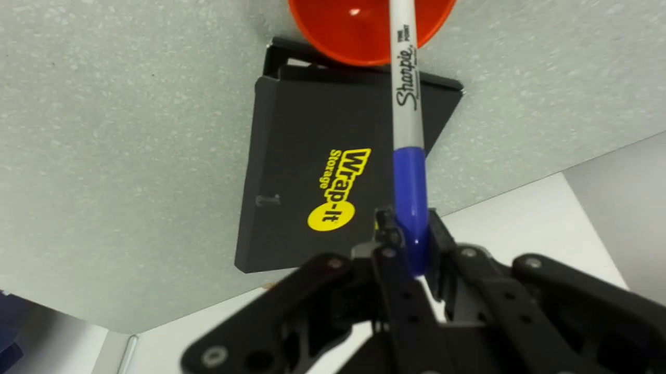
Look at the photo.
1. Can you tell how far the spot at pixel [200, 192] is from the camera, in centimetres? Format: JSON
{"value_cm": 43.7}
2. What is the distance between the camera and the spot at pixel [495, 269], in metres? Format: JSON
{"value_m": 0.120}
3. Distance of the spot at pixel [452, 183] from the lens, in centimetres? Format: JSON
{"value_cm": 42.3}
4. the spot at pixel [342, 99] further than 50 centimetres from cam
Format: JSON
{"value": false}
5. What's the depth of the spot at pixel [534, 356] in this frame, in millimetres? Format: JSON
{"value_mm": 75}
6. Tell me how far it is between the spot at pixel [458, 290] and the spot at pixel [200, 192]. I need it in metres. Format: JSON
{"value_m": 0.374}
